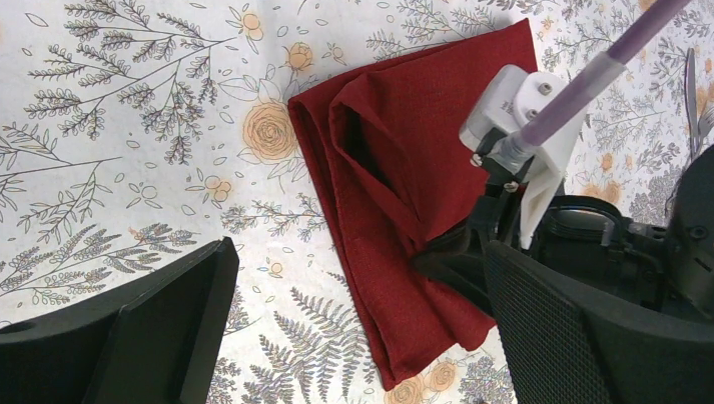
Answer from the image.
Need depth of the spot at (681,249) from the camera. Report lengths in meters. Just the number. 0.153
How far is the spot at (430,93) away from the spot at (681,249) (meters)? Just the number. 0.218
Which of these is closer to the viewer: the spot at (367,150) or the spot at (598,100)? spot at (367,150)
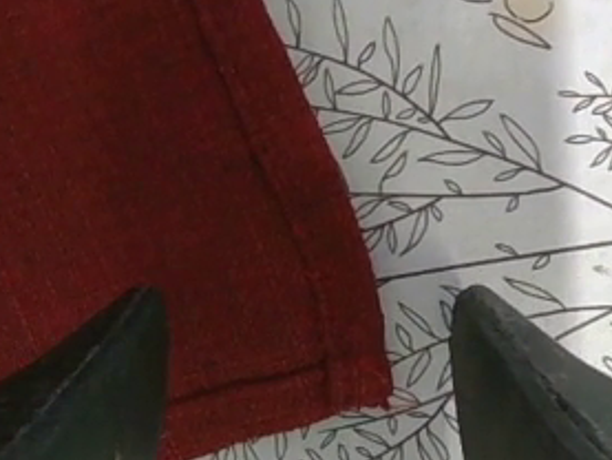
Need depth of the spot at (502,122) from the camera. Report lengths in meters. Just the number. 0.149
How far is the spot at (317,182) away from the spot at (502,122) (meters)? Just the number. 0.031
Which of these is closer to the viewer: the spot at (317,182) or the spot at (602,438)? spot at (602,438)
